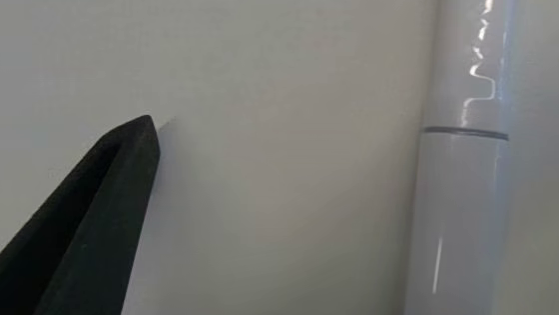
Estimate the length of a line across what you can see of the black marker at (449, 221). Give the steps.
Actual size ~ 1.8 cm
Endpoints: (411, 217), (504, 227)
Size in the image = sqrt((504 - 411)**2 + (227 - 217)**2) = 94 px
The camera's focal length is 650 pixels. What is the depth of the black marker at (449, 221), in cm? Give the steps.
Depth = focal length * actual size / size in the image = 650 * 1.8 / 94 = 12.4 cm
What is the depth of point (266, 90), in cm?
13.1
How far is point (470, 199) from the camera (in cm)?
12.0
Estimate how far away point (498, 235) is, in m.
0.123
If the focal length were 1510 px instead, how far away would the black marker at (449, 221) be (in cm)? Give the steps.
Depth = focal length * actual size / size in the image = 1510 * 1.8 / 94 = 28.9 cm
